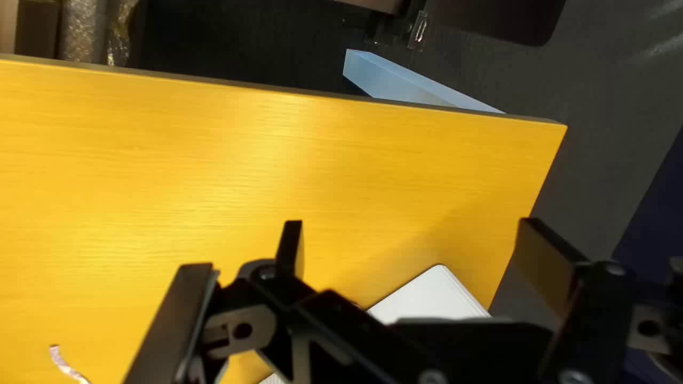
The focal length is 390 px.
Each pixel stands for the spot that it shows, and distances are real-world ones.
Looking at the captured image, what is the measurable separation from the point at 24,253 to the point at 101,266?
2.77 inches

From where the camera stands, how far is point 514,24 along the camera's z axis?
18.80 inches

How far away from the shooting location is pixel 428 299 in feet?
1.68

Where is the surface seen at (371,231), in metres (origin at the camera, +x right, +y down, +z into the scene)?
(0.037, 0.048, 0.501)

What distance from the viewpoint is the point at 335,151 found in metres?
0.44

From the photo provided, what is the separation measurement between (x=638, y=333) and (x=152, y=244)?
437 millimetres

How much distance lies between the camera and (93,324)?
18.23 inches

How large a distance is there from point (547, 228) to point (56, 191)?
1.409ft

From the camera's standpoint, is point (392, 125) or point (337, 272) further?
point (337, 272)

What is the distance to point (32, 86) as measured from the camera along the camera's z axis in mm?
341

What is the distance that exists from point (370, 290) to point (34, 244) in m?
0.39

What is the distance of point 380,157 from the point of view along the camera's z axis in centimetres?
45.4

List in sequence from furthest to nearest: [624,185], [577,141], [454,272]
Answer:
[624,185]
[577,141]
[454,272]

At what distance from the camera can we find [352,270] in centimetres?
52.6

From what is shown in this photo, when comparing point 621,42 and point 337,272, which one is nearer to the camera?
point 337,272

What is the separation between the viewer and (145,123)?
0.38m

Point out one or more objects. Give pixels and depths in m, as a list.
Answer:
- table [214,160]: 0.408 m

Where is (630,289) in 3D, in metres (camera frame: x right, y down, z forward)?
(0.078, 0.026, 0.107)
